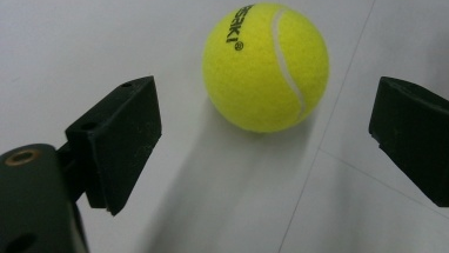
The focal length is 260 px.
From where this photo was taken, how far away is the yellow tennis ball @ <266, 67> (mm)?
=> 107 mm
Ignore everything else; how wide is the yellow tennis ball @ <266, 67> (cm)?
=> 6.1 cm
